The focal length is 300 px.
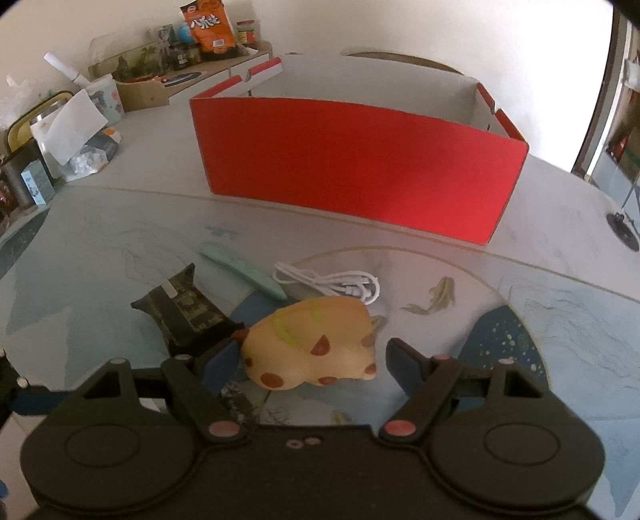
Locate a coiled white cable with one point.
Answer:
(331, 280)

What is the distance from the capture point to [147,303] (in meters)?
0.171

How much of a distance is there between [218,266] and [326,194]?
0.357 feet

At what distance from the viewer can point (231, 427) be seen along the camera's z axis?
0.056 m

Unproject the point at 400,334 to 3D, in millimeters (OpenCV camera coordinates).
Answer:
(56, 40, 188)

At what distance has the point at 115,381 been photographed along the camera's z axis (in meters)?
0.073

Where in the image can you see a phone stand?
(622,230)

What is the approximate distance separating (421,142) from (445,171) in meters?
0.030

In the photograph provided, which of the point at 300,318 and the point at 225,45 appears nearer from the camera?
the point at 300,318

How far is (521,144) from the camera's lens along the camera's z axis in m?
0.156

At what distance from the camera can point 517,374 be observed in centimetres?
7.2

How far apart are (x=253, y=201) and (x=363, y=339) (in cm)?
19.0

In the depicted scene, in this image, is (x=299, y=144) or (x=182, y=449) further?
(x=299, y=144)

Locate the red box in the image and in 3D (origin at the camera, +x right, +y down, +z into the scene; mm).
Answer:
(355,168), at (32, -82, 219)

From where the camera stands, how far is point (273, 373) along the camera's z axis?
0.461 feet

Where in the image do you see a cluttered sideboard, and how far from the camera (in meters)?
[119,92], 0.518 meters

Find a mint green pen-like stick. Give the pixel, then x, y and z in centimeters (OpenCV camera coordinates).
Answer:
[244,272], at (-5.1, -0.1, 21.2)

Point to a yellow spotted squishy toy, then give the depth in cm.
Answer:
(312, 343), 13.9 cm

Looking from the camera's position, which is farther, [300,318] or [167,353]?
[167,353]

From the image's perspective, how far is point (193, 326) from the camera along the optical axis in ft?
0.536

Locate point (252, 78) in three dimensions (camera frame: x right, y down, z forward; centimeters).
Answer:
(-7.0, -22.1, 27.9)

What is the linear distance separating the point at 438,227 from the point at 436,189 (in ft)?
0.131

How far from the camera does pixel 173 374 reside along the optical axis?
7.7 centimetres
